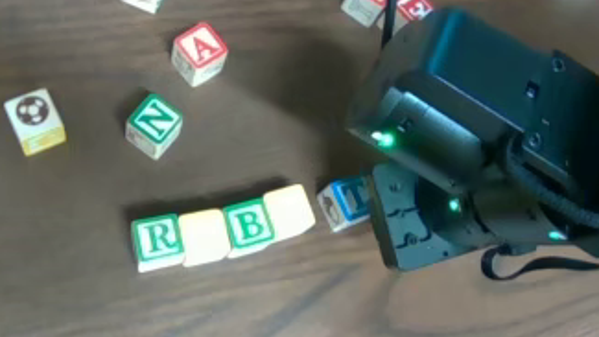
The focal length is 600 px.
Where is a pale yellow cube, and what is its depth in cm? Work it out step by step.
Location: (201, 225)
Edge pixels: (201, 213), (208, 262)
Apparent size = sqrt((208 - 201)^2 + (262 - 213)^2) = 49 px
True size ≈ 3.3 cm
Depth = focal length * true size / apparent size = 600 * 3.3 / 49 = 40.4 cm
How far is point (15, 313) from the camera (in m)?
0.389
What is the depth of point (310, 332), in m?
0.417
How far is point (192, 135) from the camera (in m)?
0.448
